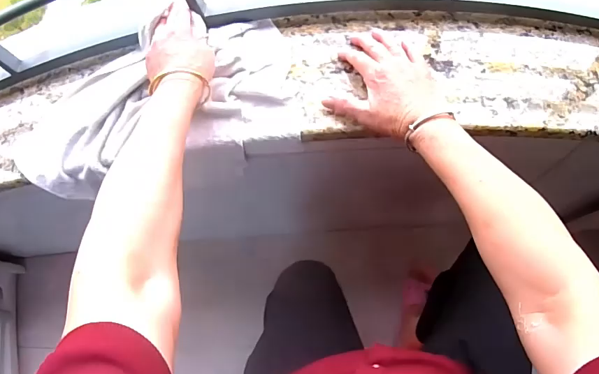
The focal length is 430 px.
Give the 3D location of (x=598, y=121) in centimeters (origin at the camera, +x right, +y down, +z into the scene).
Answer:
(36.8, -10.5, 44.3)

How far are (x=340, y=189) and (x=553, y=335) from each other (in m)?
0.745

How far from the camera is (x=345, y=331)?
0.642 meters

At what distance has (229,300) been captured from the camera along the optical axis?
1048 mm

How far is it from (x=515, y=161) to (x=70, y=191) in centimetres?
73.0

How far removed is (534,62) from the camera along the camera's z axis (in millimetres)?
475

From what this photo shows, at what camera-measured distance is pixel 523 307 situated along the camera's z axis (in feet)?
0.971

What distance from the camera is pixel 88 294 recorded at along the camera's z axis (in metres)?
0.252

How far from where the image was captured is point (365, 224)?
1030mm

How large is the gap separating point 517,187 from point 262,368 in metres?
0.443

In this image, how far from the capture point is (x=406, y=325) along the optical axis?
3.004ft

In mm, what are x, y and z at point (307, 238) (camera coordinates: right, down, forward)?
(19, 125, 1037)

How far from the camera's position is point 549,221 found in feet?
1.016

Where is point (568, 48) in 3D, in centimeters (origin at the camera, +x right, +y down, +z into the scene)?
(35.2, -20.7, 47.8)

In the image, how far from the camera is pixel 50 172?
0.507m
